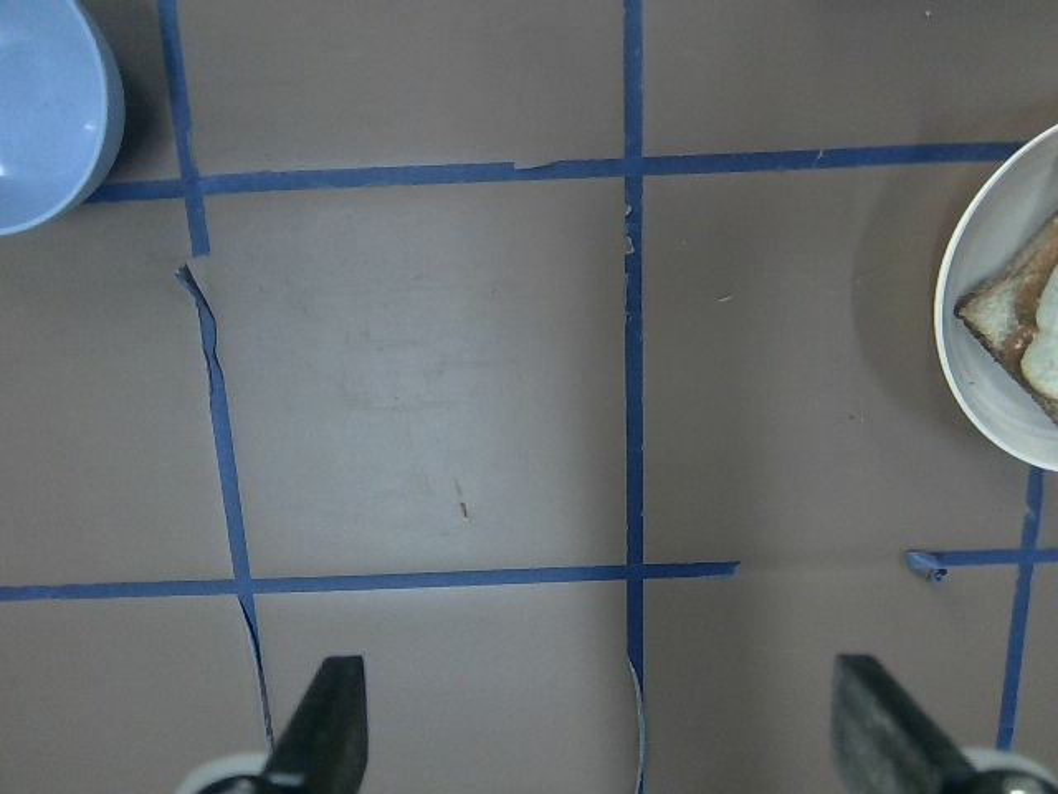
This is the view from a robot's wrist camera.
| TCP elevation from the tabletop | 29.0 centimeters. |
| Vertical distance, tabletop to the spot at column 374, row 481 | 0.0 centimeters. |
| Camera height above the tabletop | 43.3 centimeters. |
